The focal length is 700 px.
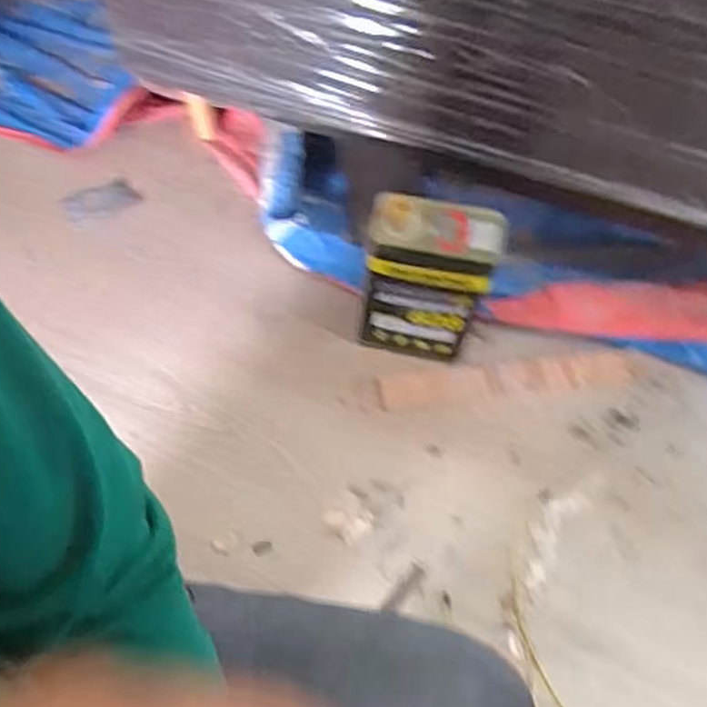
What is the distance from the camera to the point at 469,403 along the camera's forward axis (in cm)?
105.8

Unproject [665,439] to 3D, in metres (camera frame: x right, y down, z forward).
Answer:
(0.463, 0.129, 1.060)

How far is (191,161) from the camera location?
1.32m

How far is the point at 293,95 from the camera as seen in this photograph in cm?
108.7

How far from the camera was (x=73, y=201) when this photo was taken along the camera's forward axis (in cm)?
132.2

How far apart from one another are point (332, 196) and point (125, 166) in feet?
1.30

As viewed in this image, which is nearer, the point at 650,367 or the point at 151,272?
the point at 650,367

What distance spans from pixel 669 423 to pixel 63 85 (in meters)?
1.28

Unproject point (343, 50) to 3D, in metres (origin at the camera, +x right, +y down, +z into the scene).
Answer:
(-0.014, -0.416, 1.000)

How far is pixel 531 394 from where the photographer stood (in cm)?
109.5

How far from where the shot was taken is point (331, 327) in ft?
3.79

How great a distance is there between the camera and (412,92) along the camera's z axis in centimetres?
101.2

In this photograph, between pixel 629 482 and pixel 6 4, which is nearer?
pixel 629 482

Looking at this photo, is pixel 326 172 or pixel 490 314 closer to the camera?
pixel 490 314

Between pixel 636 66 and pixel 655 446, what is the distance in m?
0.52

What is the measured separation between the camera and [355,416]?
1067 millimetres

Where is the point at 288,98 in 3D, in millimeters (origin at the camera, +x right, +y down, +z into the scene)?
(-100, -388, 1103)

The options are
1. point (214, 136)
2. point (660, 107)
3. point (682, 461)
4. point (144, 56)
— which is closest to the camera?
point (660, 107)

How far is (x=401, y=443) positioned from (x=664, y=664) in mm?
456

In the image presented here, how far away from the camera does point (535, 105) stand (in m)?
0.97

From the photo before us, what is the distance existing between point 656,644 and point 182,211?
1.03m

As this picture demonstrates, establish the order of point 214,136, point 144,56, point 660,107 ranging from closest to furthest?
1. point 660,107
2. point 144,56
3. point 214,136

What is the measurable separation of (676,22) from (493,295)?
43.0 centimetres
